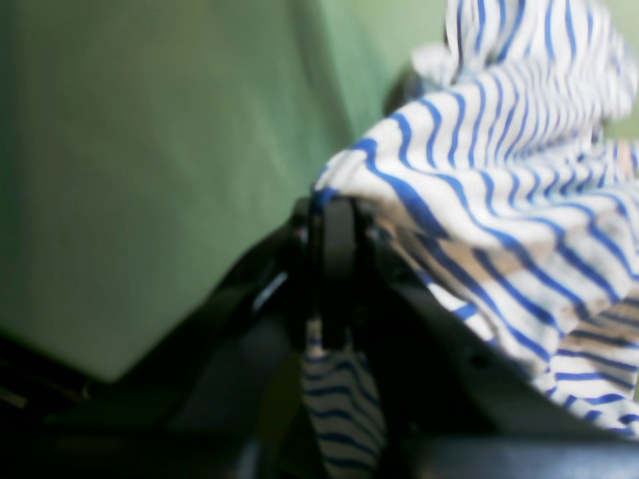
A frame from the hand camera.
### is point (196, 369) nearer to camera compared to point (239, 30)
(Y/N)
Y

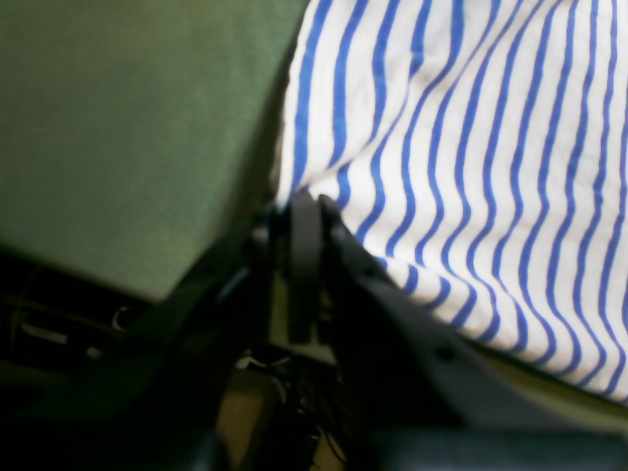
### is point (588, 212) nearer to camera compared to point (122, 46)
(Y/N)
N

